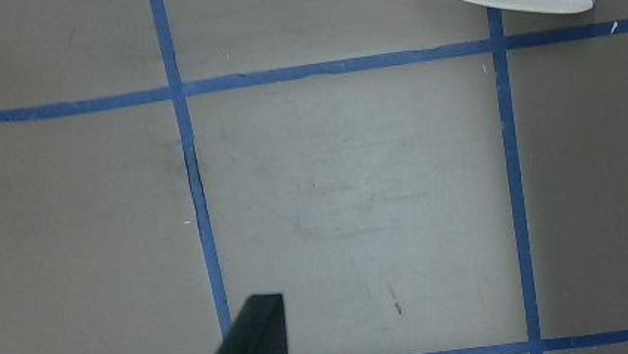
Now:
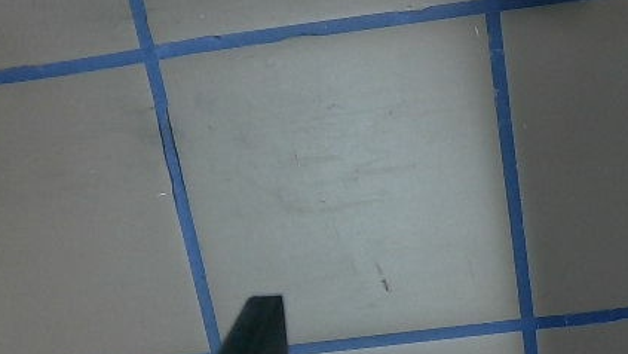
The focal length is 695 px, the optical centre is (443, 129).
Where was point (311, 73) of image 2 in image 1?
[328, 108]
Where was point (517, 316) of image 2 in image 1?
[525, 338]
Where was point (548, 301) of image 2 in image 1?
[555, 323]
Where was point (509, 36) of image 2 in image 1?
[515, 72]
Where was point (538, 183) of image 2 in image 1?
[543, 211]
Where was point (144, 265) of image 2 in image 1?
[169, 291]
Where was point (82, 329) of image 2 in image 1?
[108, 353]
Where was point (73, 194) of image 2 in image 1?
[103, 223]
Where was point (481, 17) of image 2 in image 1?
[489, 55]
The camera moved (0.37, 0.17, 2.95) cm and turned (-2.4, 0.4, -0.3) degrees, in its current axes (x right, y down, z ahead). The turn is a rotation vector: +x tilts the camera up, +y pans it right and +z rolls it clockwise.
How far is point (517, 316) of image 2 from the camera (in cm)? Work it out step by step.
In image 1: (525, 338)
Lens distortion: small
With the camera's turn undone = (525, 338) rotated by (2.4, -0.4, 0.3) degrees = (518, 307)
Shift in y = 307 − 316 = -9 px, too small to triangulate
Depth by eye ≈ 51.7 cm
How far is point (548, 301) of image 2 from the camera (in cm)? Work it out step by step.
In image 1: (555, 323)
Lens distortion: small
With the camera's turn undone = (555, 323) rotated by (2.4, -0.4, 0.3) degrees = (548, 292)
Shift in y = 292 − 301 = -9 px, too small to triangulate
Depth by eye ≈ 51.3 cm
